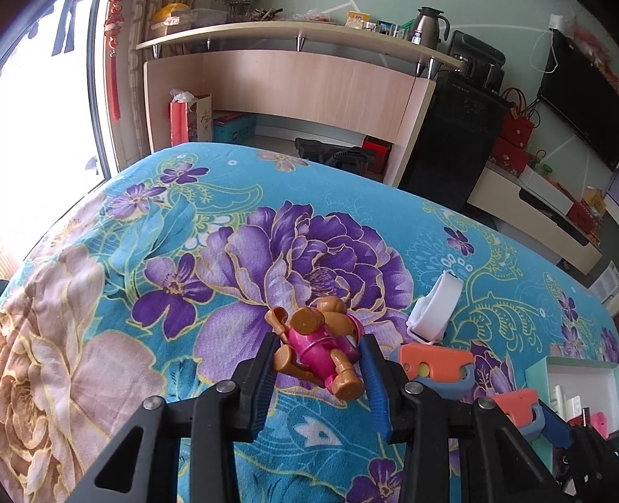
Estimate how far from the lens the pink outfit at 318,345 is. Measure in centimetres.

9.6 centimetres.

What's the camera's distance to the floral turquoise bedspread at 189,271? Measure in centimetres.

18.9 centimetres.

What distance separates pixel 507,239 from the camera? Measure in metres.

0.309 metres.

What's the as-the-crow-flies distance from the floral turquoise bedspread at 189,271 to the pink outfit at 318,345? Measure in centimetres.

14.0 centimetres.

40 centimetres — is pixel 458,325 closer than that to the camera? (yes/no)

Yes.

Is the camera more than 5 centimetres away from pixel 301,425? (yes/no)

Yes.

